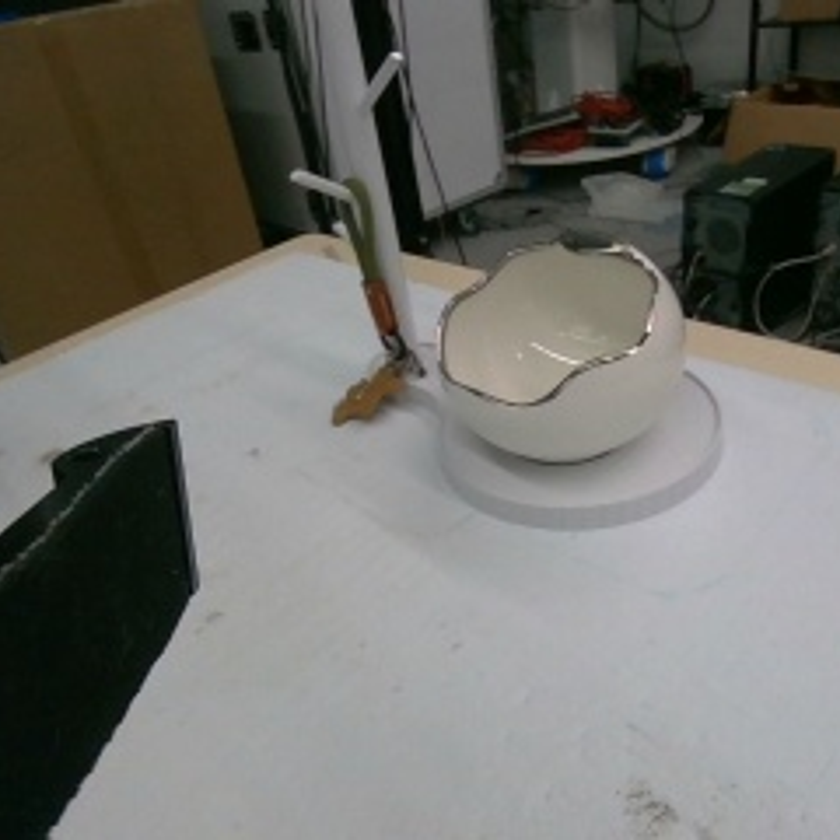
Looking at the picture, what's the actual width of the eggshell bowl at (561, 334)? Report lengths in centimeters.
12.8

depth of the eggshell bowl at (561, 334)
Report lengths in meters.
0.445

